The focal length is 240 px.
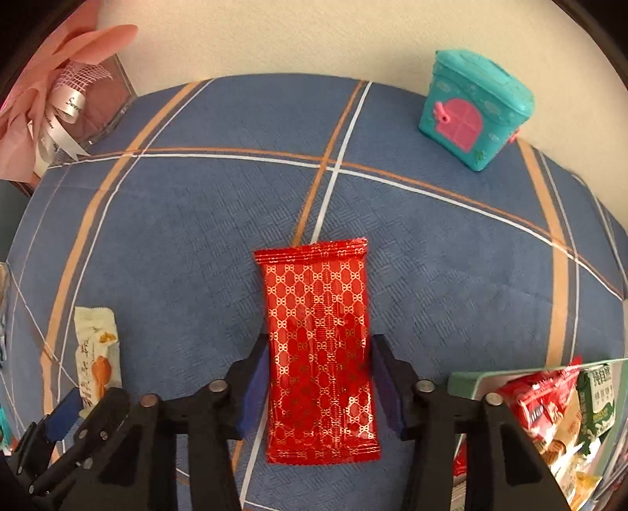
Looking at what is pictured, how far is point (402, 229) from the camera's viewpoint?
5.48 inches

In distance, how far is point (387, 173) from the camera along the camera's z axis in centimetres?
15.2

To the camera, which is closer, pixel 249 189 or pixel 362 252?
pixel 362 252

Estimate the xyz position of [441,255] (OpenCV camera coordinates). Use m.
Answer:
(0.075, -0.013, 0.134)

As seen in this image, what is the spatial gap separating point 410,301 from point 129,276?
7.43 inches

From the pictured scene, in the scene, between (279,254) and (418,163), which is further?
(418,163)

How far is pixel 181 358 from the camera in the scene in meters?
0.120

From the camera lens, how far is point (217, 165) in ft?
0.524

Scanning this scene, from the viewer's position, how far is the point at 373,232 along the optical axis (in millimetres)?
139

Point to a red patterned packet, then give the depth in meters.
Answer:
(320, 346), 0.112 meters

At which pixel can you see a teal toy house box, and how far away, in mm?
(471,114), 119 mm

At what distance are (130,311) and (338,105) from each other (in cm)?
23.8

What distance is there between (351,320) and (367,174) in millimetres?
99

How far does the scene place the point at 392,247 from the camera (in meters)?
0.136

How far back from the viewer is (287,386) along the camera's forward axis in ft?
0.351

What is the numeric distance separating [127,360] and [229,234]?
4.47 inches

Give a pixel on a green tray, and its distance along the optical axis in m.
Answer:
(467, 379), 0.093 m

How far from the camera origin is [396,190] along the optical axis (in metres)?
0.148

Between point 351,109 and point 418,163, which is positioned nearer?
point 418,163

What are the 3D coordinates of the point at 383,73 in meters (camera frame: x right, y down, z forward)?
(0.071, -0.223, 0.187)
